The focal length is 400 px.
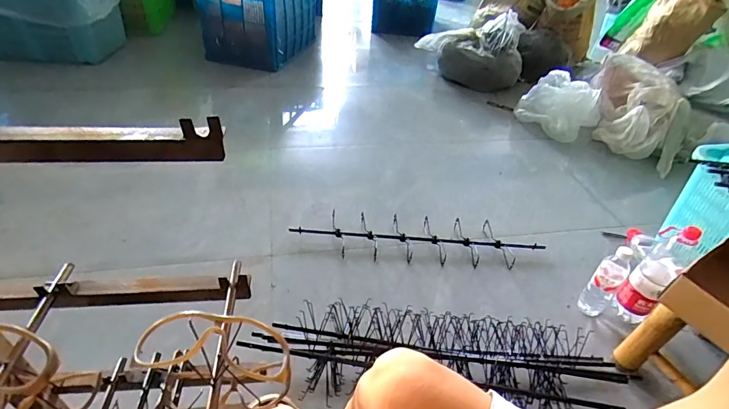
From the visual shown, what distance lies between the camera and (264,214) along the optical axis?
3.872 ft

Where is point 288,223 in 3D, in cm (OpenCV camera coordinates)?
(-21.1, 5.3, 112.2)

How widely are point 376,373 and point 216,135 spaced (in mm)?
281

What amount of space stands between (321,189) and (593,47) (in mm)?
1821

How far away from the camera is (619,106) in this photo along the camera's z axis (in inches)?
62.41

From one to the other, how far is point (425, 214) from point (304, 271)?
367 mm

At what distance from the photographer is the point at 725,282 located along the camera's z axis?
30.87 inches

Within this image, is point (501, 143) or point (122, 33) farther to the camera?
point (122, 33)

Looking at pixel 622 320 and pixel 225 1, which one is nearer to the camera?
pixel 622 320

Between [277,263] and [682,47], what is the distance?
223.9 cm

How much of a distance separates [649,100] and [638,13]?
2.596 feet

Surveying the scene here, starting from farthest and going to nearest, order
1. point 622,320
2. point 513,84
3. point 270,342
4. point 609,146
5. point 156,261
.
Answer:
1. point 513,84
2. point 609,146
3. point 156,261
4. point 622,320
5. point 270,342

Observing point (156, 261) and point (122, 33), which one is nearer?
point (156, 261)

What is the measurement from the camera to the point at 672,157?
149.3 cm

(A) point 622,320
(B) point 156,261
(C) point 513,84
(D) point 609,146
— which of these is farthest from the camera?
(C) point 513,84

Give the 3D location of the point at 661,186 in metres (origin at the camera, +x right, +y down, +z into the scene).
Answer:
(1.073, -0.064, 1.463)

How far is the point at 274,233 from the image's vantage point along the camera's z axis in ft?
3.631

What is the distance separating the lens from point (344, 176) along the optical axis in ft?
4.409

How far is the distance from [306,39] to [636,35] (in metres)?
1.607

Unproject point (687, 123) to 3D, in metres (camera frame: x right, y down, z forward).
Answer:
(1.203, -0.302, 1.510)

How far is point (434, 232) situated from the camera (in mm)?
1127

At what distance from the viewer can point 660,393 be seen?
0.830m

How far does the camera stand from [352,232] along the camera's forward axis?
107.6 centimetres
